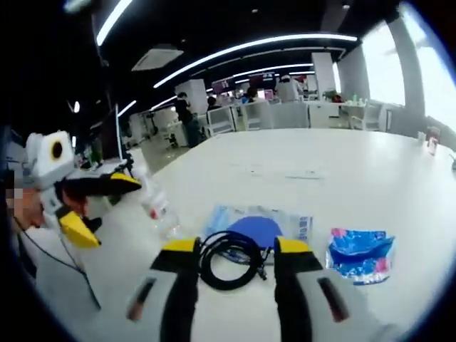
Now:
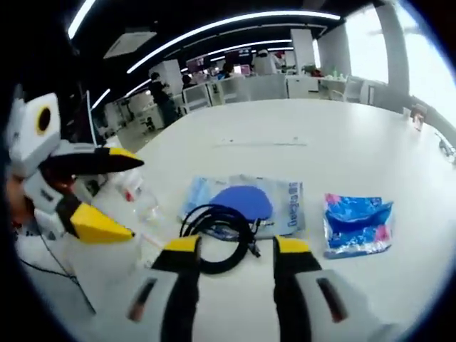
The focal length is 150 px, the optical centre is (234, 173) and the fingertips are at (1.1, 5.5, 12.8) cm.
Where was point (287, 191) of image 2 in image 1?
[298, 224]
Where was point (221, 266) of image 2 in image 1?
[231, 283]
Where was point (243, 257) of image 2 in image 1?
[251, 279]
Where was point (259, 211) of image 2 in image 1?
[271, 241]
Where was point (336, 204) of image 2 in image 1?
[341, 237]
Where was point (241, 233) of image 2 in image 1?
[252, 258]
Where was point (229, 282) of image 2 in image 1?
[236, 299]
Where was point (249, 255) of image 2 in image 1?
[257, 278]
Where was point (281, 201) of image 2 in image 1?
[292, 234]
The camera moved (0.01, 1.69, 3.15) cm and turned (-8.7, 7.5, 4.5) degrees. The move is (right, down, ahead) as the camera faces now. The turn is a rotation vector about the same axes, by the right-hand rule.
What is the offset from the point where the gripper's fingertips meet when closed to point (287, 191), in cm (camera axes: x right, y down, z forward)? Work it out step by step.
In image 1: (298, 224)
Lens distortion: too large to triangulate
Depth ≈ 24.9 cm
Right of the camera ≈ 9.2 cm
Down from the camera ≈ 3.1 cm
Offset = (right, down, depth) - fingertips = (9.2, 3.1, 24.9) - (1.1, 5.5, 12.8) = (8.1, -2.4, 12.1) cm
Is that point where the fingertips would close? no
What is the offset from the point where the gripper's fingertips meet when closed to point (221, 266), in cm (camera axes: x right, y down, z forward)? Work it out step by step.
In image 1: (231, 283)
Lens distortion: too large to triangulate
Depth ≈ 17.3 cm
Right of the camera ≈ -1.8 cm
Down from the camera ≈ 12.5 cm
Offset = (right, down, depth) - fingertips = (-1.8, 12.5, 17.3) - (1.1, 5.5, 12.8) = (-2.9, 7.0, 4.5) cm
Is that point where the fingertips would close? no
